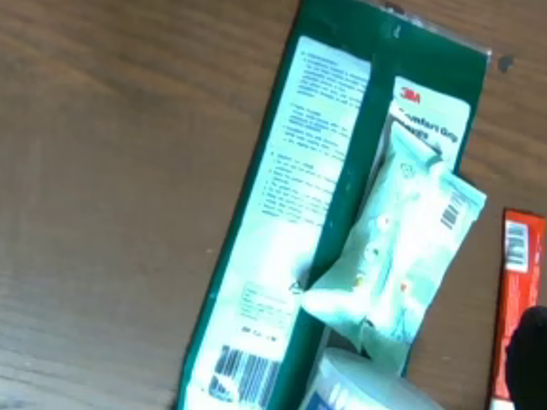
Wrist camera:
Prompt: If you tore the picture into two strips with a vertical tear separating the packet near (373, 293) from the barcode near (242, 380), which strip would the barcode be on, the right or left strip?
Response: left

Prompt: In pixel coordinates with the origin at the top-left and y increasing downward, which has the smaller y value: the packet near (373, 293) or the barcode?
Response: the packet

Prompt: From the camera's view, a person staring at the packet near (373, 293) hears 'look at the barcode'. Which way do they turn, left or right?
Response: left

